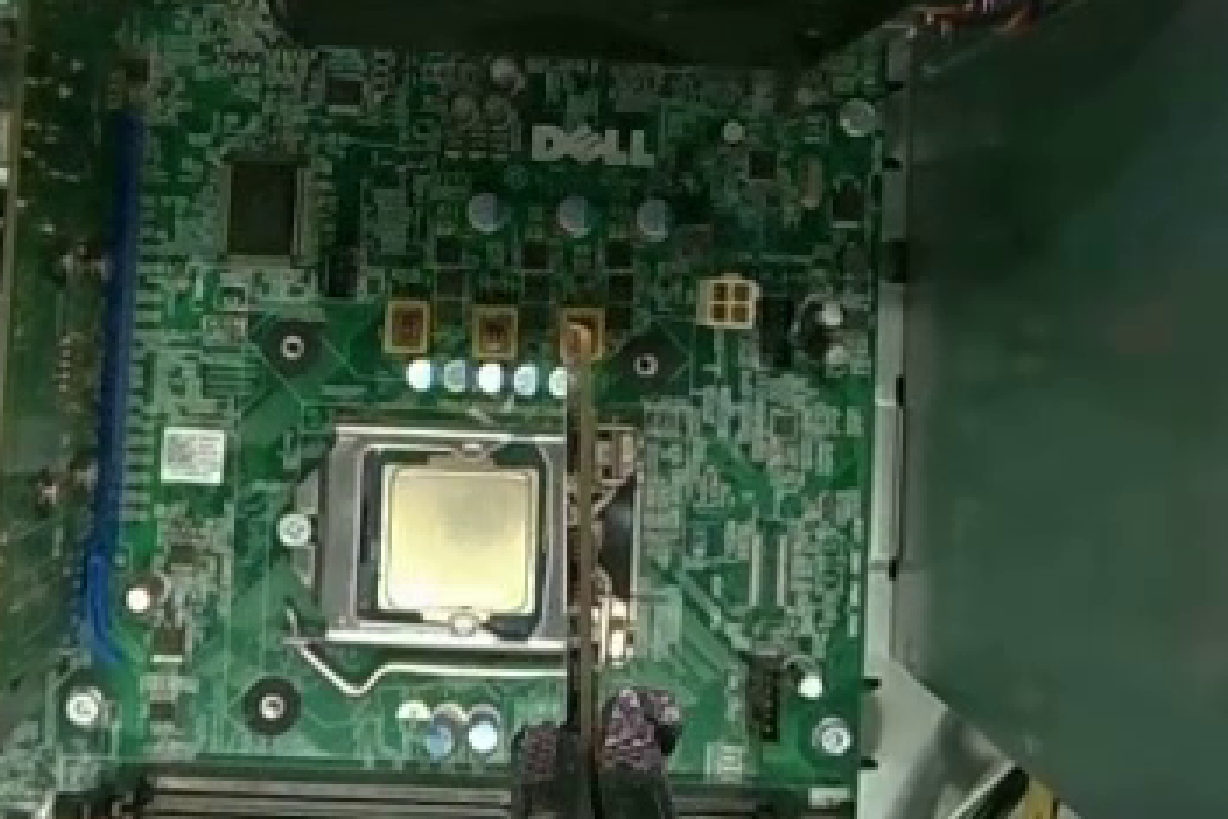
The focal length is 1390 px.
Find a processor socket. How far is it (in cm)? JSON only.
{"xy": [442, 519], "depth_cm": 28.7}
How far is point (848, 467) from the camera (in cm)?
29.7
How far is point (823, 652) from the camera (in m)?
0.29
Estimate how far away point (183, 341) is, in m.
0.29
